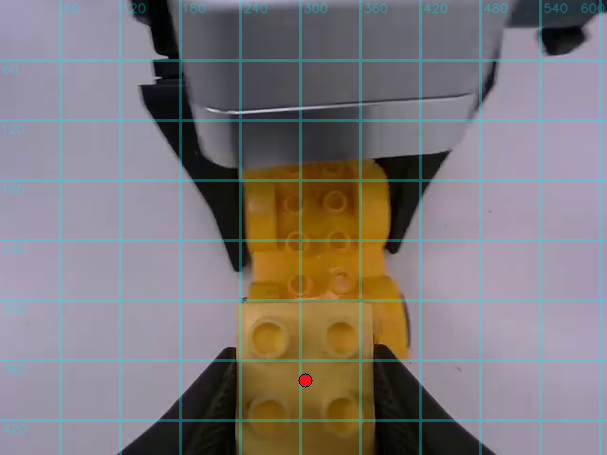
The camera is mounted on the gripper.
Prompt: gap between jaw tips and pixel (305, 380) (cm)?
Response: 0.7

